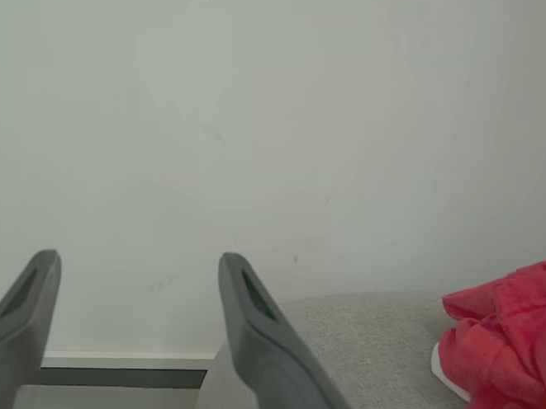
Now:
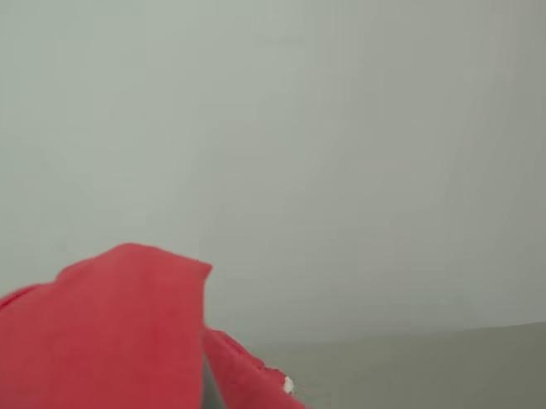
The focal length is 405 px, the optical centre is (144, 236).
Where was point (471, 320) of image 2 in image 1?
out of view
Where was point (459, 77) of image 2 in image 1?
out of view
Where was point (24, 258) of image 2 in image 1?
[152, 143]
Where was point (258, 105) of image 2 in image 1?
out of view
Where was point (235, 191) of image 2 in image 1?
[493, 40]
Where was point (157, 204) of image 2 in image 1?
[361, 60]
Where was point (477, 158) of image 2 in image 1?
out of view
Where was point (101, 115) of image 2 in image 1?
out of view
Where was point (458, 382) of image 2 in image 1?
out of view
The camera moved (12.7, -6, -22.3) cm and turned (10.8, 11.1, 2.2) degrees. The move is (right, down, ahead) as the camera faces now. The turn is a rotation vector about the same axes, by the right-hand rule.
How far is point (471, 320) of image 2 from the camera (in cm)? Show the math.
In image 1: out of view, so can't triangulate
Depth by eye ≈ 94.0 cm
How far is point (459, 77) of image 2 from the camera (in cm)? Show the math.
In image 1: out of view, so can't triangulate
Depth by eye ≈ 79.1 cm
